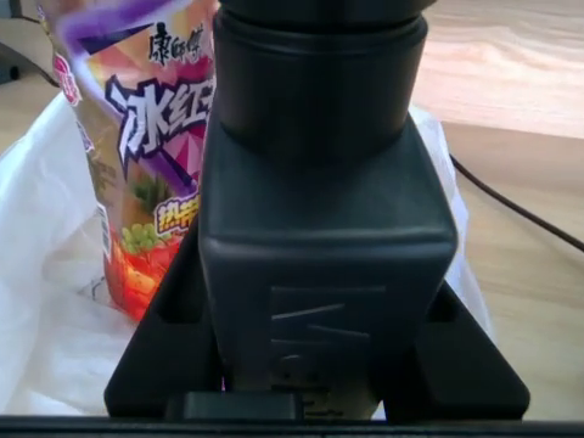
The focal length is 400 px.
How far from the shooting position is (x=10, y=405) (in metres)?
0.15

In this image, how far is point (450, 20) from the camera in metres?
0.42

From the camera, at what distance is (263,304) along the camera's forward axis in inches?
2.46

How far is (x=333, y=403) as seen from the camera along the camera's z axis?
0.09 m

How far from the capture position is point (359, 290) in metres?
0.06

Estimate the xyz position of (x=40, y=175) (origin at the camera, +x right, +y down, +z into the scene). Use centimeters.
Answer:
(-13.1, -2.2, 19.8)

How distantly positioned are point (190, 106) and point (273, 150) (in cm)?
10.5

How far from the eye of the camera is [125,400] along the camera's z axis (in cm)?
6.4

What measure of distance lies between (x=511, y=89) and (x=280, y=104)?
1.535 ft

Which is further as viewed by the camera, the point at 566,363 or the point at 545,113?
the point at 545,113

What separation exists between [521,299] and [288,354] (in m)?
0.22

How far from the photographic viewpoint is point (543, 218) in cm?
32.6

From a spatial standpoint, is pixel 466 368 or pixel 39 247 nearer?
pixel 466 368

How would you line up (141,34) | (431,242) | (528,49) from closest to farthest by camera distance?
(431,242) < (141,34) < (528,49)

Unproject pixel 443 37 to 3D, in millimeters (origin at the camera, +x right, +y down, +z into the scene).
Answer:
(157, -190, 428)

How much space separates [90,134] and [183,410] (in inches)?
4.76

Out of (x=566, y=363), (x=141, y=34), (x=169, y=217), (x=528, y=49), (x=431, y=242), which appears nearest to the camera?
(x=431, y=242)

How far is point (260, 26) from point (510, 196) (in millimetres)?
348

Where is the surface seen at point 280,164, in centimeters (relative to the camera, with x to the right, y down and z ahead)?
(-0.2, -0.8, 6.3)

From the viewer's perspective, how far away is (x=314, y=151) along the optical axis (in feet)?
0.20

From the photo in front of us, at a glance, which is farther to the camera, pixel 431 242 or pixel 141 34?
pixel 141 34

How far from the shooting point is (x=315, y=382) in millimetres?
80
